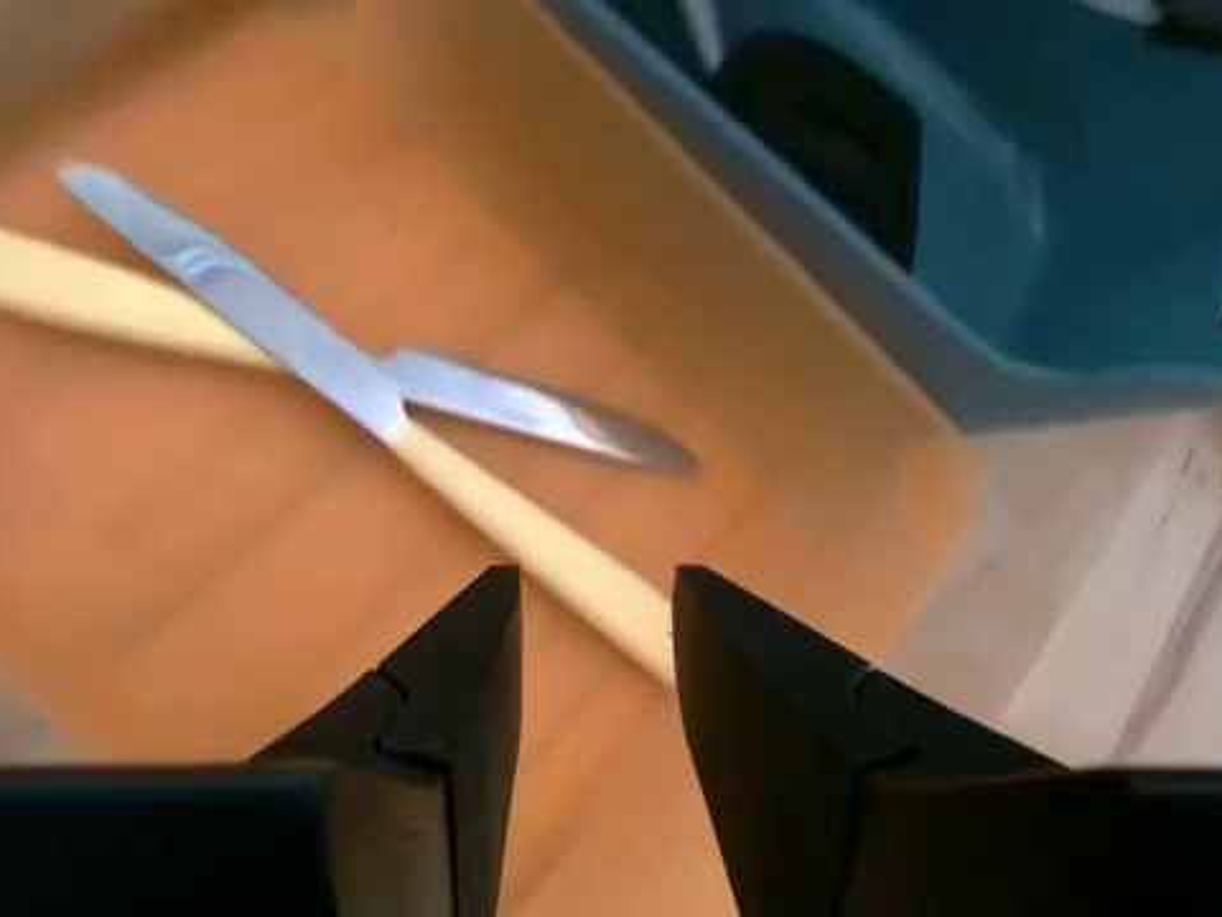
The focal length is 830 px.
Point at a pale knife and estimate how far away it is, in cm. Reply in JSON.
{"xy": [607, 594], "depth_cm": 23.5}
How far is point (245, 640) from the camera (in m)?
0.211
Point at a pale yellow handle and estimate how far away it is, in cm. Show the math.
Location: (24, 276)
Endpoints: (89, 331), (111, 266)
Size in pixels = sqrt((111 - 89)**2 + (331 - 266)**2) = 69 px
True size ~ 1.7 cm
Distance from the camera = focal length * true size / size in pixels = 830 * 1.7 / 69 = 20.4 cm
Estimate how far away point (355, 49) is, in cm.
25.4
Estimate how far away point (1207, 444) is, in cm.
34.5
